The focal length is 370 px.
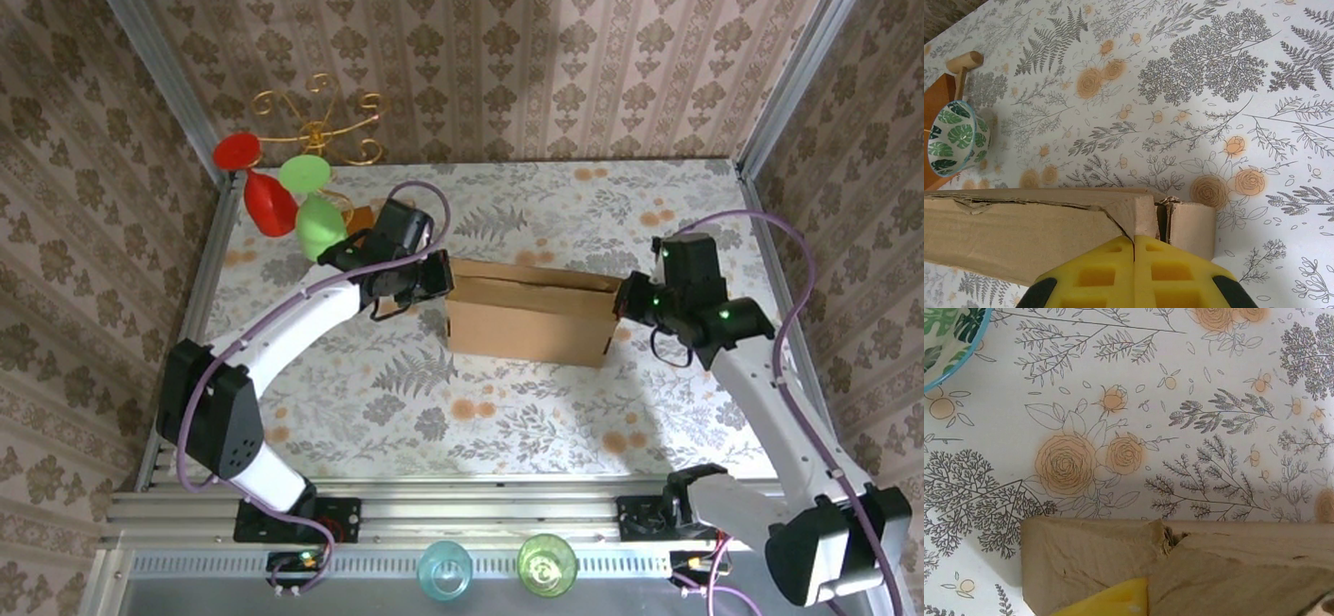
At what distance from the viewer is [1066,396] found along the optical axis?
24.0cm

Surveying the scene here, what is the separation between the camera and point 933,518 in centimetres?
20.9

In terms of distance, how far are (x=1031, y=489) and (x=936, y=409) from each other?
0.227 ft

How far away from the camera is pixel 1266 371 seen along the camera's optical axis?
0.313 meters

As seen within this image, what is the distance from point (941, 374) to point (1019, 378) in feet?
0.226

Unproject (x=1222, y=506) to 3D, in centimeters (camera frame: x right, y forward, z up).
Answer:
(7.6, 29.3, -3.5)

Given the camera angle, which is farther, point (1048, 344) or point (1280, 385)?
point (1280, 385)

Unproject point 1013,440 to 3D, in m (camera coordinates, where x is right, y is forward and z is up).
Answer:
(-0.070, 0.226, 0.013)

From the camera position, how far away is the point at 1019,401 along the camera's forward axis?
0.227 meters

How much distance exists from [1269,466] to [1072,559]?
0.713 ft

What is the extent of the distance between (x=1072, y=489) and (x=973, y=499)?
0.194ft

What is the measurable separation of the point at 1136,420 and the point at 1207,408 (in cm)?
6.4

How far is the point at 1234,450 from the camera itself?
0.977 ft

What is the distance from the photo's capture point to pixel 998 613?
0.223m

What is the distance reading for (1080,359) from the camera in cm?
24.3

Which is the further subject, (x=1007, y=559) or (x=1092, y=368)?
(x=1092, y=368)

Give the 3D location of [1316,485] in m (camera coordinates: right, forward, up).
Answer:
(0.178, 0.340, -0.023)

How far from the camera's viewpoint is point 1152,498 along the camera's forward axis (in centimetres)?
26.6

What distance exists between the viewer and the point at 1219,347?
0.291m

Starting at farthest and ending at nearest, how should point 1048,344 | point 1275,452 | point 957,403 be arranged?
point 1275,452 → point 1048,344 → point 957,403

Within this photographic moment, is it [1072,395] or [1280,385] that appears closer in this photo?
[1072,395]

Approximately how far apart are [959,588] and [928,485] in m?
0.061

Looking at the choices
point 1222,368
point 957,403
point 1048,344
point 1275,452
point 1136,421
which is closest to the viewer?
point 957,403
